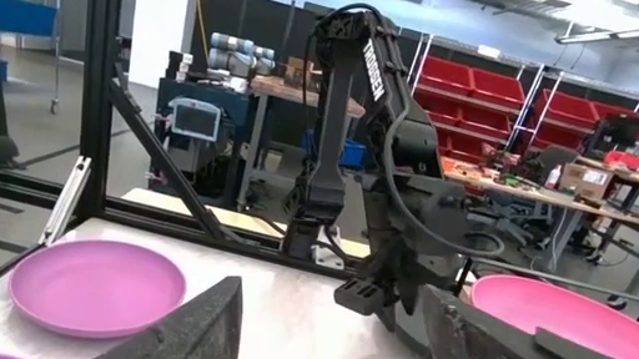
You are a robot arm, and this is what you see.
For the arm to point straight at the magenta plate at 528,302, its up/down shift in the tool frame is 0.165 meters down.
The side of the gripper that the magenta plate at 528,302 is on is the right.
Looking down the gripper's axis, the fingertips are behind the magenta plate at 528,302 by 0.259 meters.
